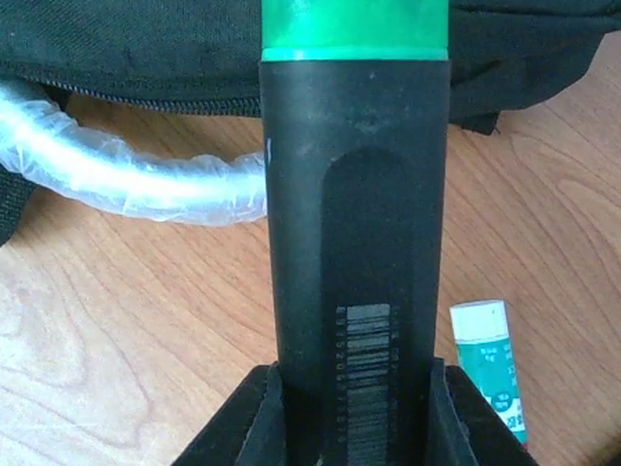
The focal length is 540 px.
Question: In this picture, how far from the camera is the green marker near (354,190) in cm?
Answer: ~7.2cm

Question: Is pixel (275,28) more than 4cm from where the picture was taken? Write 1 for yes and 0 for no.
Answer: 1

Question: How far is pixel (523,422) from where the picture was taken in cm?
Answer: ~20.3cm

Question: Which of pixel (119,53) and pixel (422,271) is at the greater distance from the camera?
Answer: pixel (119,53)

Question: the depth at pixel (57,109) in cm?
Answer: ~17.4cm

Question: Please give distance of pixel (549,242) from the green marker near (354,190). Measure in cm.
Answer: ~16.6cm

